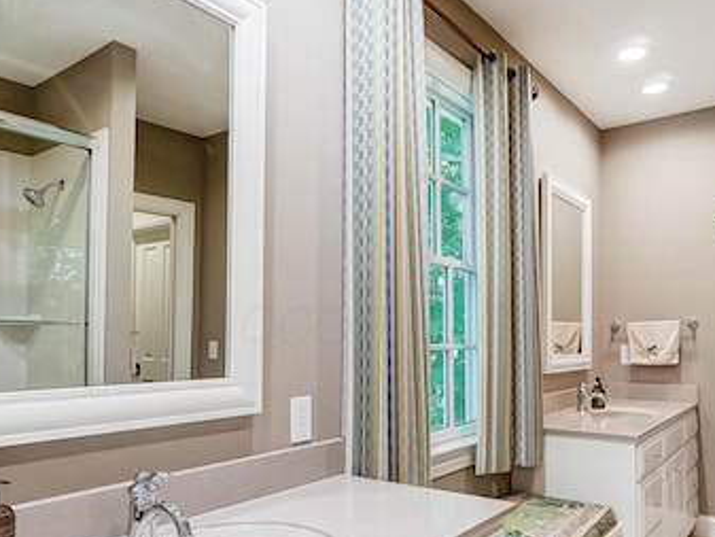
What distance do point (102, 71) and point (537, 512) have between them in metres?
2.24

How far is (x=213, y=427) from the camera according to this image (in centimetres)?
142

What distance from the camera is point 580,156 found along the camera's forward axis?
3795mm

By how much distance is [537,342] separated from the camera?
2751 millimetres

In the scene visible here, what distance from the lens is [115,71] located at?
1362mm

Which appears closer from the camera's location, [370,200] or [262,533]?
[262,533]

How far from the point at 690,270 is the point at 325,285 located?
2.95 meters

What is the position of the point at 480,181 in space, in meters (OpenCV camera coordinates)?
(0.54, -0.37, 2.60)

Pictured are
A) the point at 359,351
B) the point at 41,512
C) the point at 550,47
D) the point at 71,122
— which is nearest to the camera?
the point at 41,512

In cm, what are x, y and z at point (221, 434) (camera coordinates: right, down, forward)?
(-34, 42, 143)

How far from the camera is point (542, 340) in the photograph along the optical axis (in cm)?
303

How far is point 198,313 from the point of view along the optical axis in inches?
56.7

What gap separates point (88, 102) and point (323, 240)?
0.72m

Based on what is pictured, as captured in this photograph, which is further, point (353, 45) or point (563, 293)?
point (563, 293)

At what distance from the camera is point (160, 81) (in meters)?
1.44

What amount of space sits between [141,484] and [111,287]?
17.0 inches

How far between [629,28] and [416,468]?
7.49ft

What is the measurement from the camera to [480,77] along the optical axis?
2637 millimetres

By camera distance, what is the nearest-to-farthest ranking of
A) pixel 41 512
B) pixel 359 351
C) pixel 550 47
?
1. pixel 41 512
2. pixel 359 351
3. pixel 550 47

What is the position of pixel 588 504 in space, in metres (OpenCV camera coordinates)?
(1.05, 1.07, 2.52)

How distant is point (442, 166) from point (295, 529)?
6.00 feet

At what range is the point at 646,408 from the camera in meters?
3.45

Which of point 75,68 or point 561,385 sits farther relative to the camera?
point 561,385
